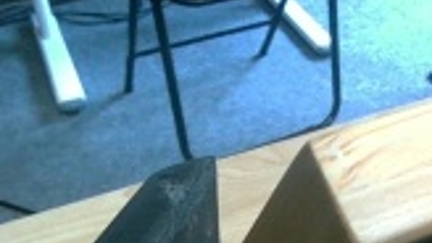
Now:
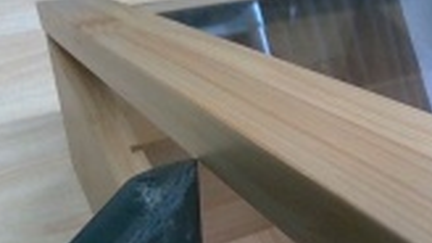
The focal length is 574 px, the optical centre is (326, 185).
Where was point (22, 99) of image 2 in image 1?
out of view
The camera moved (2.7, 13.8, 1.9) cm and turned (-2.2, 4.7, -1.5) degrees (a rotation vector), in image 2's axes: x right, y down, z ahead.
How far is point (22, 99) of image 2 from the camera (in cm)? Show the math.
Match in image 1: out of view, so can't triangulate
Depth ≈ 30.7 cm
